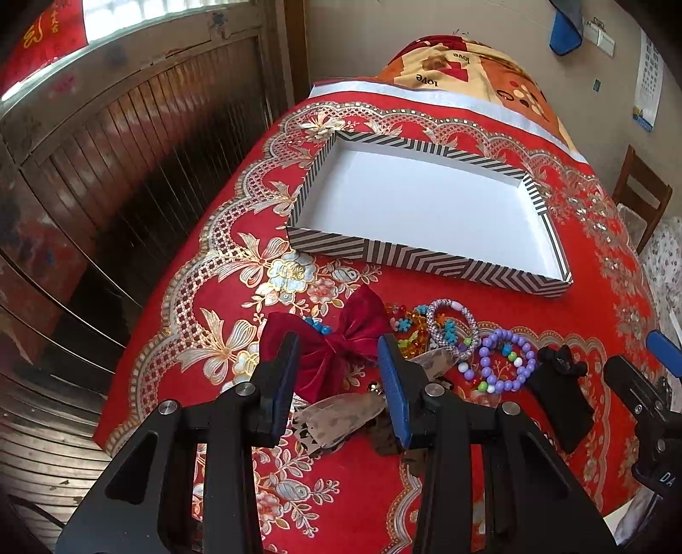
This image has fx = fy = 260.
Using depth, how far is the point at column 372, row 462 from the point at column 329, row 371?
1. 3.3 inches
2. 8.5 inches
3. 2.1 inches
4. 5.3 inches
1
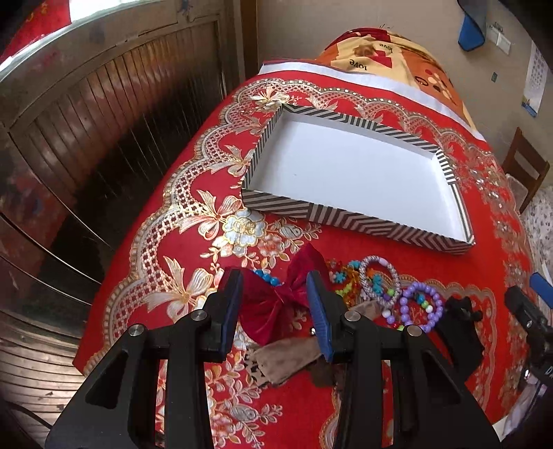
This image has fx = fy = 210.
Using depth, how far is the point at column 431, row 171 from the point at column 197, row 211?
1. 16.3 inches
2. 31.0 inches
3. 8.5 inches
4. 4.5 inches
1
